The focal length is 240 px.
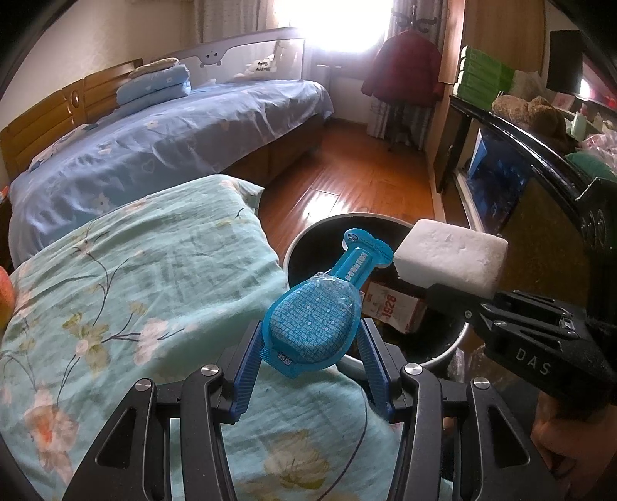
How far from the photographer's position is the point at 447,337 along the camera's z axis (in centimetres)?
20.8

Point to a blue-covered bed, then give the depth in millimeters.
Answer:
(173, 142), 466 millimeters

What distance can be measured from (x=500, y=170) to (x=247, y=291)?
74.5 cm

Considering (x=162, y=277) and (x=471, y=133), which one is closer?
(x=162, y=277)

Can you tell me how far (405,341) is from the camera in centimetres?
27.1

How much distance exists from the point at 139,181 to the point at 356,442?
0.58 meters

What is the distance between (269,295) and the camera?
0.549 ft

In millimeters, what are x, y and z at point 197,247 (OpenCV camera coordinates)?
(-108, -15, 208)

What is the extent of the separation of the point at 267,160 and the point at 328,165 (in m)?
0.55

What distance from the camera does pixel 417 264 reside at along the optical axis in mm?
151

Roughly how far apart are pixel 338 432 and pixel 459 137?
1.13 metres

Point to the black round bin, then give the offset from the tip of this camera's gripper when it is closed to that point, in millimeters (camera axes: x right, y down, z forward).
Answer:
(304,246), offset (-8, -53, 125)

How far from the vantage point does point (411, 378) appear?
0.07 m

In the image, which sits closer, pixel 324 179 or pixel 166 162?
pixel 166 162

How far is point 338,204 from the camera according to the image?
1.12 m

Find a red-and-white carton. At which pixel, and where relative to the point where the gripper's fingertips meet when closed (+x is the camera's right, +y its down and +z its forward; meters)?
(390,308), offset (0.101, 0.022, 0.162)

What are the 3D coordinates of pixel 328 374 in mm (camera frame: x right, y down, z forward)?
(10, 68, 136)

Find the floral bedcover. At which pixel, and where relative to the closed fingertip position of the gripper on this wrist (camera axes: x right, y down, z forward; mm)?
[135,269], offset (-171, -29, 55)

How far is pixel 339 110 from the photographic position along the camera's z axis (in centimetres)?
204.9

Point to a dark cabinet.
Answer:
(540,180)

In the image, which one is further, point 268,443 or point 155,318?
point 155,318

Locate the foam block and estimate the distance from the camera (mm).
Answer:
(451,258), 138 mm

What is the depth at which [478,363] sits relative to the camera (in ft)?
1.31
